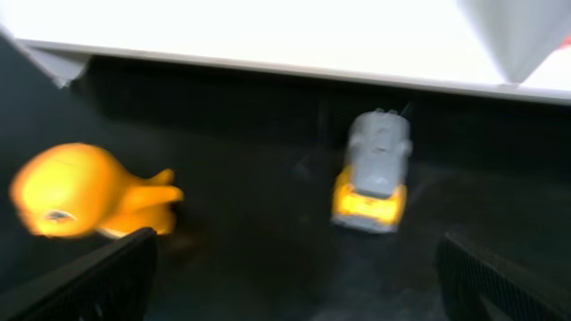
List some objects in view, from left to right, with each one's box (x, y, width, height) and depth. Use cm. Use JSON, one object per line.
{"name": "white shelf", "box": [0, 0, 571, 99], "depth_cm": 27.3}
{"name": "orange toy whale", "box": [11, 144, 172, 93], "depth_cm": 19.9}
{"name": "yellow gray toy car", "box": [333, 110, 78, 124], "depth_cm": 24.8}

